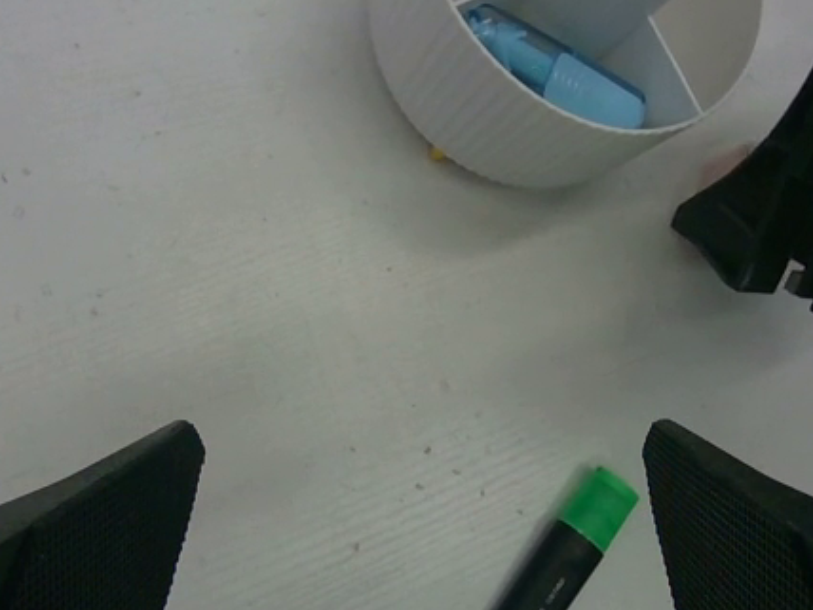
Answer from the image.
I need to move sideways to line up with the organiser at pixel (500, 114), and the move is 2.6 centimeters right.
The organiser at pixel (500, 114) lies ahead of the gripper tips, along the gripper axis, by 15.7 centimeters.
